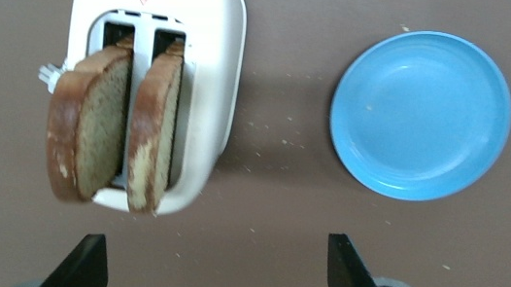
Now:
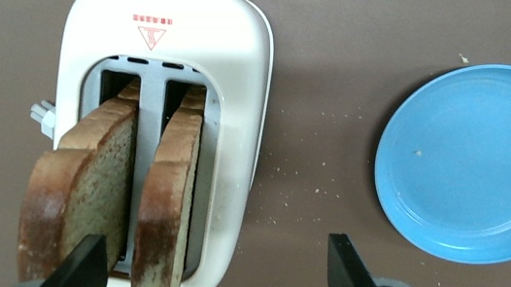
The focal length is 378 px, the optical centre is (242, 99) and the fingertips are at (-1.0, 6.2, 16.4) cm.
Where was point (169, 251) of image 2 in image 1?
[155, 136]
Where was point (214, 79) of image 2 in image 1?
[192, 28]
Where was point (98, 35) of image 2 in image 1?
out of view
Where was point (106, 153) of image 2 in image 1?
[109, 80]
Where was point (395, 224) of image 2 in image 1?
[351, 170]
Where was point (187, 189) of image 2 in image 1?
[169, 99]
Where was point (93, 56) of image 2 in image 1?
[98, 10]
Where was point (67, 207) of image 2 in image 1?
[82, 108]
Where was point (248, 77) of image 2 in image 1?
[218, 27]
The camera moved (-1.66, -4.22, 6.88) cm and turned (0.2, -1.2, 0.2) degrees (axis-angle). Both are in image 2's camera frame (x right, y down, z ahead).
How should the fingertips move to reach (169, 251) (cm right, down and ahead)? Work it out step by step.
In image 1: (155, 136)
Lens distortion: small
With the camera's turn undone = (155, 136) rotated by (-0.2, 1.2, -0.2) degrees = (163, 137)
Disparity in y = 137 − 251 = -114 px
Pixels from centre = 137 − 99 = 38 px
Depth = (focal length × move down − pixels from centre × move ahead) ÷ disparity = (378 × (-4.22) − 38 × 6.88) ÷ (-114) = (-1595.16 − 261.44) ÷ (-114) = -1856.6 ÷ (-114) = 16.3 cm
Right of the camera = (x − centre x) × depth ÷ focal length = (169 − 242) × 16.3 ÷ 378 = -3.1 cm
Down from the camera = (y − centre y) × depth ÷ focal length = (251 − 99) × 16.3 ÷ 378 = 6.6 cm
Offset = (right, down, depth) − fingertips = (-3.1, 6.6, 16.3) − (-1.0, 6.2, 16.4) = (-2.1, 0.4, -0.1) cm
Between the fingers? maybe
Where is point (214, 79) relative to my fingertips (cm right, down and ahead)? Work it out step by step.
In image 1: (192, 28)
Lens distortion: small
With the camera's turn undone = (192, 28) rotated by (-0.2, 1.2, -0.2) degrees = (200, 30)
Disparity in y = 30 − 79 = -49 px
Pixels from centre = 30 − 99 = -69 px
Depth = (focal length × move down − pixels from centre × move ahead) ÷ disparity = (378 × (-4.22) − (-69) × 6.88) ÷ (-49) = (-1595.16 − (-474.72)) ÷ (-49) = -1120.44 ÷ (-49) = 22.9 cm
Right of the camera = (x − centre x) × depth ÷ focal length = (214 − 242) × 22.9 ÷ 378 = -1.7 cm
Down from the camera = (y − centre y) × depth ÷ focal length = (79 − 99) × 22.9 ÷ 378 = -1.2 cm
Offset = (right, down, depth) − fingertips = (-1.7, -1.2, 22.9) − (-1.0, 6.2, 16.4) = (-0.7, -7.4, 6.5) cm
Between the fingers? no
